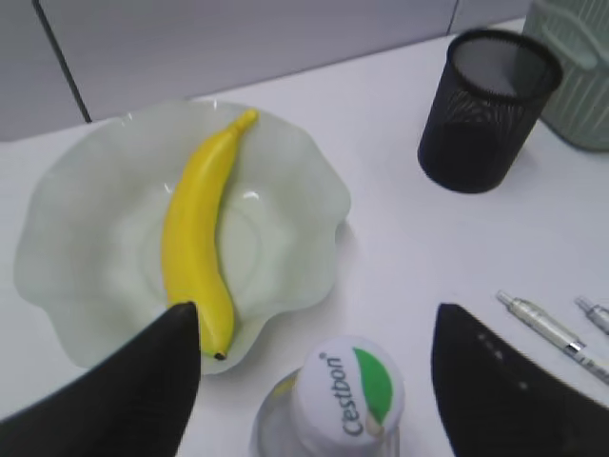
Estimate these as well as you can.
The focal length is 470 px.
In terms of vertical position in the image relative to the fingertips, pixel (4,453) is further down.
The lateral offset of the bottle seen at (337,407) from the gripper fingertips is 7 mm right.
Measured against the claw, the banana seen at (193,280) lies left.
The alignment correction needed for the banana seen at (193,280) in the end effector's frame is 72 mm left and 71 mm down.
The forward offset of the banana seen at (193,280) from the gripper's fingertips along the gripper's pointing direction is 153 mm.
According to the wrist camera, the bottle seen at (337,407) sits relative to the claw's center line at 26 mm down.
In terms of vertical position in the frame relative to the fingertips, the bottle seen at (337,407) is further down.
